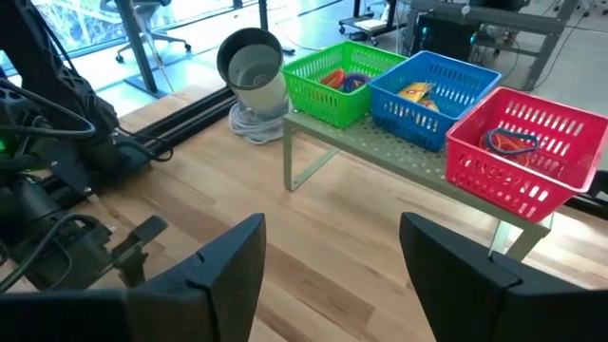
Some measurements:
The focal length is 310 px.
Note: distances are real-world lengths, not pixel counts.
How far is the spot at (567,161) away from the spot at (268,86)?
about 16 inches
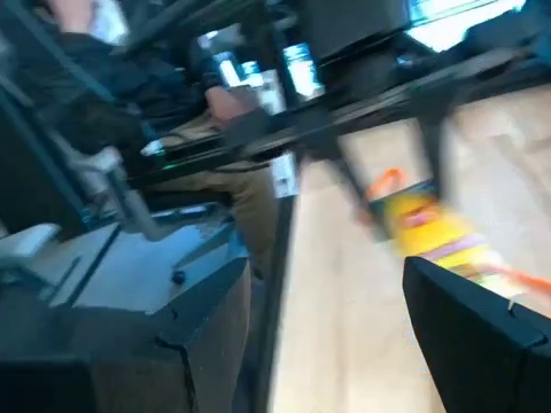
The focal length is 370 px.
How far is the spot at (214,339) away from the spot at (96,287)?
about 81 inches
